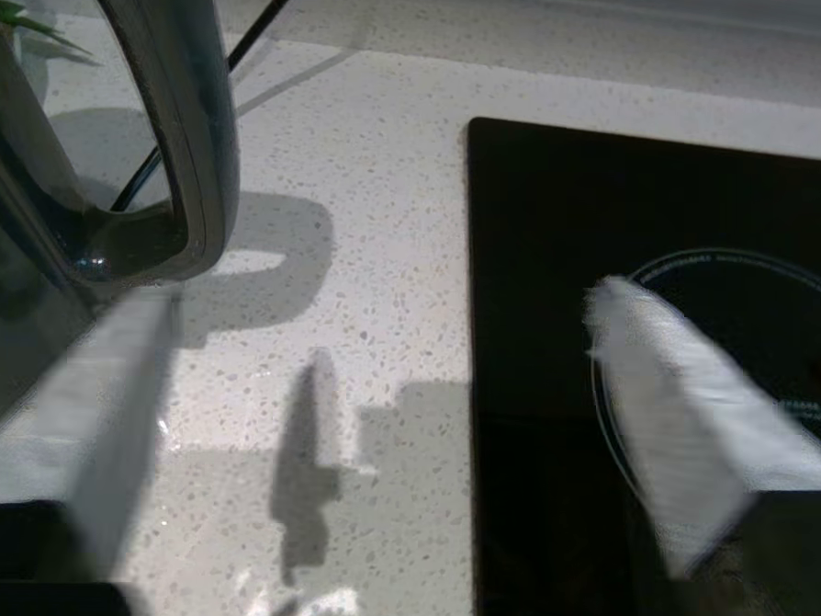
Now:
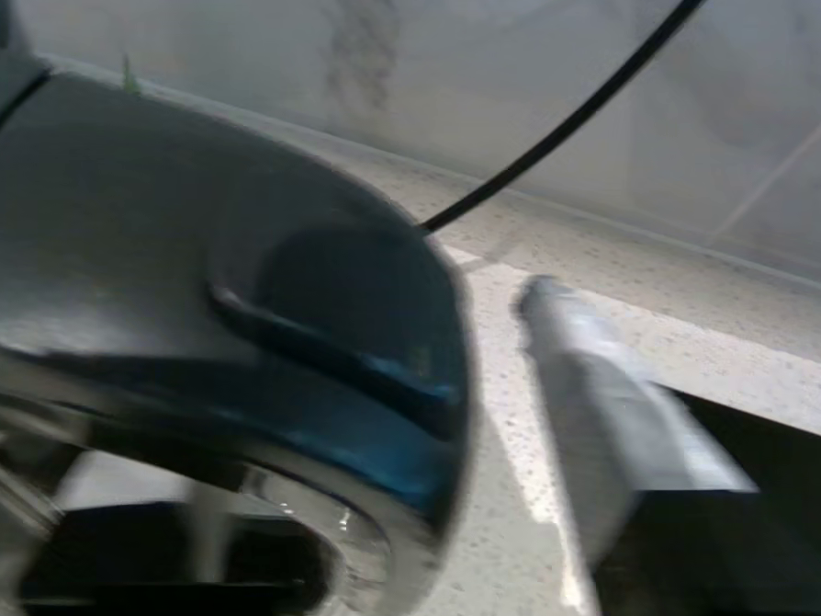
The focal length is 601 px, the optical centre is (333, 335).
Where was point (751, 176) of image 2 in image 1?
out of view
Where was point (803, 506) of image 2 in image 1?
[623, 192]
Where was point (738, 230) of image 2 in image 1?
out of view
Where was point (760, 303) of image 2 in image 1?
[576, 37]
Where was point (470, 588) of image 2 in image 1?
[354, 298]
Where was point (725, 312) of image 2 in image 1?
[548, 51]
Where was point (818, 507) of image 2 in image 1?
[636, 191]
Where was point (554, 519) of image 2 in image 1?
[417, 235]
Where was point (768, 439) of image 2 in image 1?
[593, 149]
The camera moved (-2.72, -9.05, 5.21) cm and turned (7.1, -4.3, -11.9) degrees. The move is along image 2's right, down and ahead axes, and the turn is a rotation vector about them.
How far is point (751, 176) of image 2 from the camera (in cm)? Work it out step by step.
In image 1: out of view, so can't triangulate
Depth by eye ≈ 29.9 cm
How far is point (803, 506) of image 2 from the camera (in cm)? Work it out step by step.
In image 1: (623, 192)
Lens distortion: small
Corrected for the turn = (623, 192) rotated by (-7.1, 4.3, 11.9) degrees = (692, 333)
Shift in y = 333 - 506 = -173 px
Pixels from centre = 333 - 335 = -2 px
Depth = (focal length · move down - pixels from centre · move ahead) / shift = (601 · (-9.05) - (-2) · 5.21) / (-173) = (-5439.05 - (-10.42)) / (-173) = -5428.63 / (-173) = 31.4 cm
